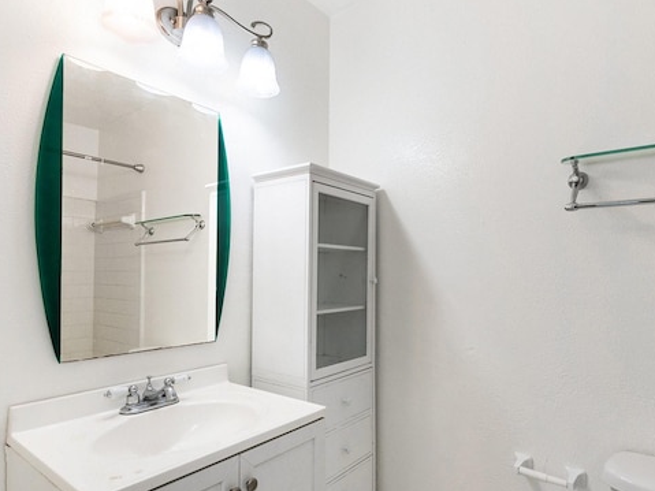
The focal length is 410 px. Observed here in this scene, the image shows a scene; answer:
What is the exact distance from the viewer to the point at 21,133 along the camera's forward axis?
3.44ft

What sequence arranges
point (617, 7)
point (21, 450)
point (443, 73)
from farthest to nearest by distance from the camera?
point (443, 73)
point (617, 7)
point (21, 450)

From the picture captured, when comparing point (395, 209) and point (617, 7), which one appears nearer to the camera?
point (617, 7)

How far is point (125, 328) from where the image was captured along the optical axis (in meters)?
1.20

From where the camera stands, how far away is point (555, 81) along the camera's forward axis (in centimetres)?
136

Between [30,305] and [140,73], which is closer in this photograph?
[30,305]

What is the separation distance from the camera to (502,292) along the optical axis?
1430 millimetres

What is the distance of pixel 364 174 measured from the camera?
184 centimetres

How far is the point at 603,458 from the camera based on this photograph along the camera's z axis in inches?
47.0

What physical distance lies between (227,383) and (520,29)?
5.21ft

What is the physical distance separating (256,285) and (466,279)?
30.9 inches

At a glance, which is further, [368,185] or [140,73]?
[368,185]

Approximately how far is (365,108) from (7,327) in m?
1.50

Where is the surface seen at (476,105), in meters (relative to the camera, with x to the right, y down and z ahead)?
(0.55, -0.51, 1.52)

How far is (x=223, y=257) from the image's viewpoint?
1475mm

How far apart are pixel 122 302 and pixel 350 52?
146cm

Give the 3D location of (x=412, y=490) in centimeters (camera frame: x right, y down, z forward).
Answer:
(34, 98, 160)

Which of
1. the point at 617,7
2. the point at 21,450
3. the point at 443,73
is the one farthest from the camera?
the point at 443,73

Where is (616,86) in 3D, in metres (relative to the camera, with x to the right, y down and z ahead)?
(0.88, -0.48, 1.25)

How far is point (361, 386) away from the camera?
5.30 ft

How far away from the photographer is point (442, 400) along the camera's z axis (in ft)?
5.06

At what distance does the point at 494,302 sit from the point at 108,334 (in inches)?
48.9

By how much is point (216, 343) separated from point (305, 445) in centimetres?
52
